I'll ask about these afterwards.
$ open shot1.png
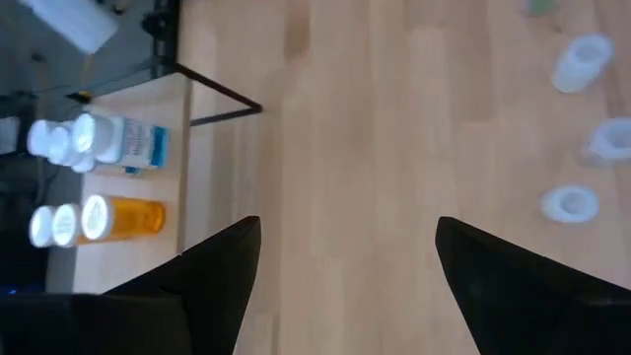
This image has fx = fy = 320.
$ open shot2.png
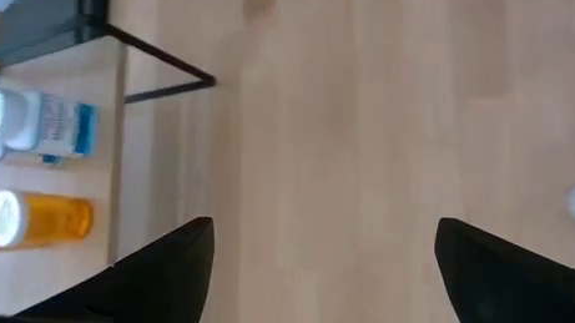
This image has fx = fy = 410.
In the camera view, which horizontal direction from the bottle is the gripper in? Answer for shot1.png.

Right.

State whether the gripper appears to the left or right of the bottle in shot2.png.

Right.

